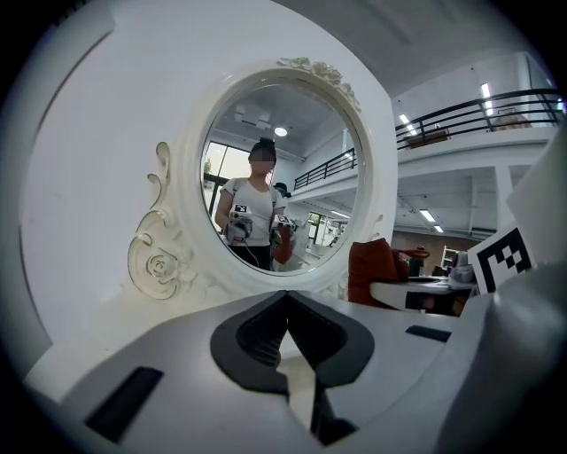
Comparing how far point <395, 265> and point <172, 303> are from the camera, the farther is point <172, 303>.
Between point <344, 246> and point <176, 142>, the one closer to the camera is point <176, 142>.
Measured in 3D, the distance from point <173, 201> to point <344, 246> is 417 mm.
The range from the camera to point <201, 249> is 217 mm.
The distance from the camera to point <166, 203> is 190 mm.
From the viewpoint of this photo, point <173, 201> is 193 mm away.
